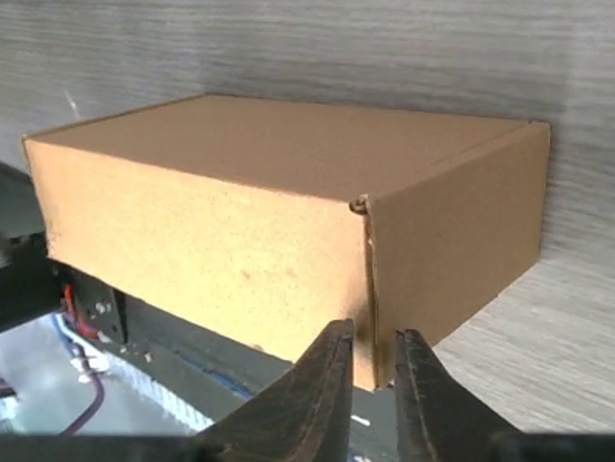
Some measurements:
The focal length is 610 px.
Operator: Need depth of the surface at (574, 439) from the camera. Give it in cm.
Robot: 3.3
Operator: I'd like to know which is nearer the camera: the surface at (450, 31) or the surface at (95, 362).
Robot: surface at (450, 31)
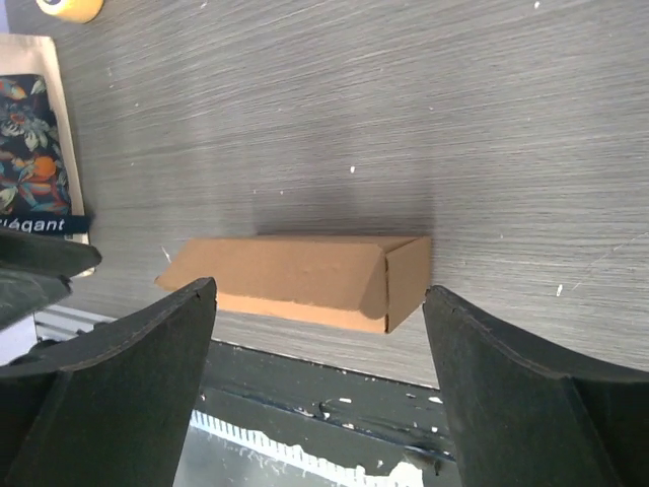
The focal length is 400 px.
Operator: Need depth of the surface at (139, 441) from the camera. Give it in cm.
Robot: 9.0
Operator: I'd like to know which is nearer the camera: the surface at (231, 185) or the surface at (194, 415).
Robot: surface at (231, 185)
